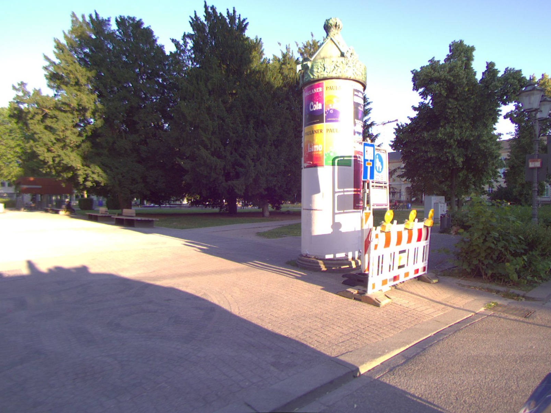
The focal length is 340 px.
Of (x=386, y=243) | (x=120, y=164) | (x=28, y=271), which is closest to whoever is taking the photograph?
(x=386, y=243)

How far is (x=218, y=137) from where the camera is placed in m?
21.1

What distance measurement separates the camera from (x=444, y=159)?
23220 mm

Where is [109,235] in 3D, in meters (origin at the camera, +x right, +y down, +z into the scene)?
(-5.99, 0.99, 12.55)

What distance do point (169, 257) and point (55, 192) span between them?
54.0 metres

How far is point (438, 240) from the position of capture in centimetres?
1206

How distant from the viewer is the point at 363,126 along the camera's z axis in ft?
23.9

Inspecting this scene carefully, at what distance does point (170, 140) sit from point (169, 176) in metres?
5.59

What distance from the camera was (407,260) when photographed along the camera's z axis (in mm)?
8143

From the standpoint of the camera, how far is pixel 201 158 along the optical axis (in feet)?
65.7

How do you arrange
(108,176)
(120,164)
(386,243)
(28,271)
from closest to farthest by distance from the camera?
(386,243) → (28,271) → (108,176) → (120,164)

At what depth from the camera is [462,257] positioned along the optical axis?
7.10m

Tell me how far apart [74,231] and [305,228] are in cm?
1075

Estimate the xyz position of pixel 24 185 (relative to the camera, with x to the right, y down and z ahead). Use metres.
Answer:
(-31.89, -2.63, 44.58)

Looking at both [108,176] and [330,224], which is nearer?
[330,224]

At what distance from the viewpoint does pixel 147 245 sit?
949 cm

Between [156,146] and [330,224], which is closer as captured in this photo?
[330,224]

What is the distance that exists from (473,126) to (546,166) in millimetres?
18168

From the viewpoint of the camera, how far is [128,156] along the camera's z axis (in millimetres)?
26115

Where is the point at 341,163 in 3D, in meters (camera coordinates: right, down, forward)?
(1.36, -0.86, 6.99)

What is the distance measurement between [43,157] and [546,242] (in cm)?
2835

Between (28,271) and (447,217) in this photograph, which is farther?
(447,217)

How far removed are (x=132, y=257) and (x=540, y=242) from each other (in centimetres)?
864
